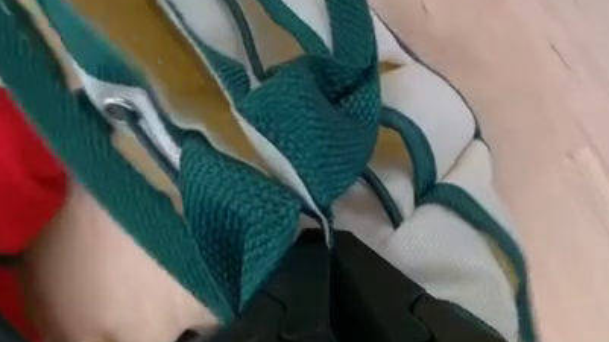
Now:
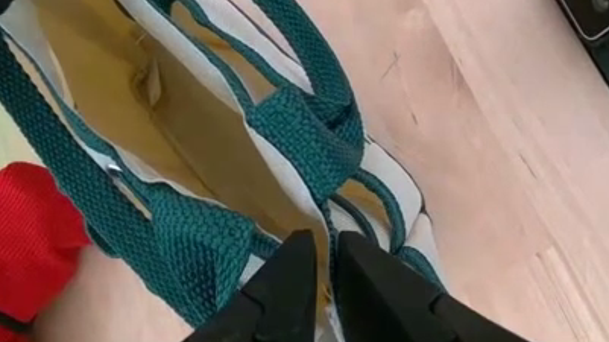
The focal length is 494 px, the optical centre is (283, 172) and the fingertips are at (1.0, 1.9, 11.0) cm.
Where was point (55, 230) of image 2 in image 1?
[33, 158]
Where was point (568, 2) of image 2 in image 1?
out of view
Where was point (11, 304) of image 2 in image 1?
out of view
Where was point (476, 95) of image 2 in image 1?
out of view
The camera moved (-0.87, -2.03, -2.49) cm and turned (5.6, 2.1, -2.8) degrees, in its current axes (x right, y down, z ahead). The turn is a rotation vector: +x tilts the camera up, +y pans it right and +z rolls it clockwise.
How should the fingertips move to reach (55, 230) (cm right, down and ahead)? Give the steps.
In image 1: (33, 158)
Lens distortion: small
Without the rotation = (33, 158) rotated by (-5.6, -2.1, 2.8) degrees = (9, 194)
Shift in x = 9 − 55 = -46 px
Pixels from centre = 9 − 283 = -274 px
Depth = (focal length × move right − pixels from centre × move ahead) ÷ shift = (494 × (-0.87) − (-274) × (-2.49)) ÷ (-46) = (-429.78 − 682.26) ÷ (-46) = -1112.04 ÷ (-46) = 24.2 cm
Right of the camera = (x − centre x) × depth ÷ focal length = (55 − 283) × 24.2 ÷ 494 = -11.2 cm
Down from the camera = (y − centre y) × depth ÷ focal length = (230 − 172) × 24.2 ÷ 494 = 2.8 cm
Offset = (right, down, depth) − fingertips = (-11.2, 2.8, 24.2) − (1.0, 1.9, 11.0) = (-12.2, 0.9, 13.2) cm
Between the fingers? no
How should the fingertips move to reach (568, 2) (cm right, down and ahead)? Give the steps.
In image 1: out of view, so can't triangulate
Depth ≈ 22.9 cm
Right of the camera ≈ 13.4 cm
Down from the camera ≈ -8.0 cm
Offset = (right, down, depth) − fingertips = (13.4, -8.0, 22.9) − (1.0, 1.9, 11.0) = (12.4, -9.9, 11.9) cm
Between the fingers? no
